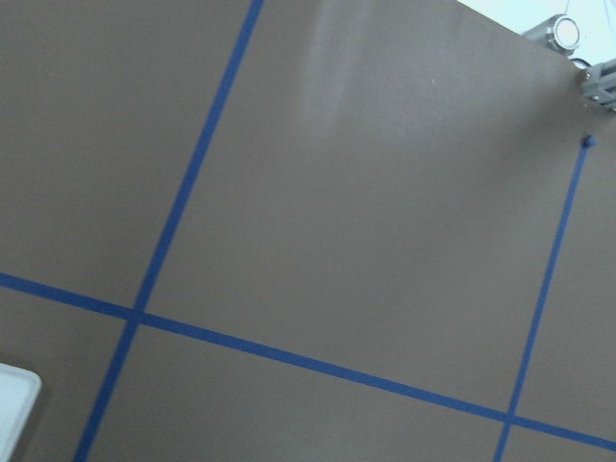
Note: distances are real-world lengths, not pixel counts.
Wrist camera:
[request] Estimate the distance that separates the spot at (375, 16) and the spot at (561, 366).
[reply] 0.429 m
[request] How far into the scene is the spot at (21, 259), counting from the camera?
[reply] 0.351 m
[request] Estimate how far from the lens the spot at (375, 16) is.
[reply] 0.443 m
[request] So how far away from us is the spot at (405, 440) in this picture?
[reply] 0.447 m
[request] Please report the distance between the lens and the spot at (383, 55).
[reply] 0.444 m
[request] What's the range from the camera to the spot at (561, 366)?
[reply] 0.504 m
[request] How far away from the viewer does the spot at (247, 301) sit?
[reply] 0.402 m
